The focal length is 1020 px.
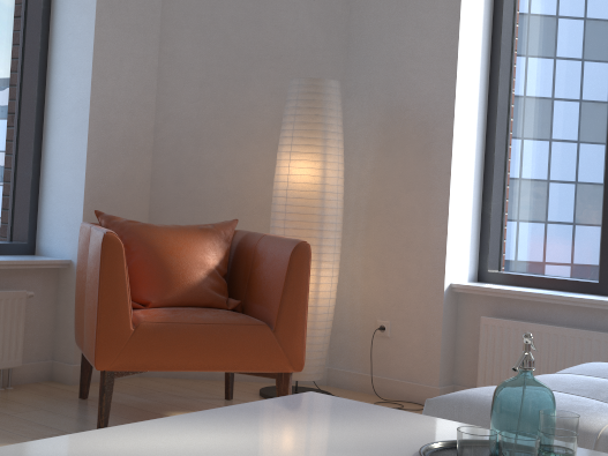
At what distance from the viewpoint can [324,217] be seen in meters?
4.88

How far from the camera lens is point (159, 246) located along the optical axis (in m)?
4.35

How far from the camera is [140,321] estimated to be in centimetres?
397

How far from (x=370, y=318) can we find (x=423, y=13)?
1.56m

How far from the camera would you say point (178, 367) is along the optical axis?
4.01 meters

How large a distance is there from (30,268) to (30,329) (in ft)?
0.97

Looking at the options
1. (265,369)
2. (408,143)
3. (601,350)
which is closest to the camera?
(265,369)

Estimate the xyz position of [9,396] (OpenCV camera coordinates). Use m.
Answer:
(-1.32, 0.76, 4.55)

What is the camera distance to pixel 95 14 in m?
4.88

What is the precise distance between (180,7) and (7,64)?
3.07ft

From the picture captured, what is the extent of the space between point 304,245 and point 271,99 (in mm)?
1380

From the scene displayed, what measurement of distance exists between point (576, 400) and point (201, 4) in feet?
10.1

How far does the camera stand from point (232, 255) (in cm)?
476

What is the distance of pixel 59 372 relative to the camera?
4958 mm

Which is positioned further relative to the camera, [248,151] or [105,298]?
[248,151]

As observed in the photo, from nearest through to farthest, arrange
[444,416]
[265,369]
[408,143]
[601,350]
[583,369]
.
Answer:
[444,416], [583,369], [265,369], [601,350], [408,143]

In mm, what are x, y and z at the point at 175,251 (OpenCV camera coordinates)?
(-549, 99, 4360)

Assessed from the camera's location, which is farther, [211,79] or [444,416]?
[211,79]

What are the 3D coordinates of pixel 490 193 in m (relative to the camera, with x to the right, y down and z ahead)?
(0.95, -0.18, 5.28)

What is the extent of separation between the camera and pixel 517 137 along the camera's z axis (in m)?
5.33

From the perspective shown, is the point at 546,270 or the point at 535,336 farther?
the point at 546,270

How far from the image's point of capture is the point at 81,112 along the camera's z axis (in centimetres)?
492

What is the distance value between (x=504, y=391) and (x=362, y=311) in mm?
3171
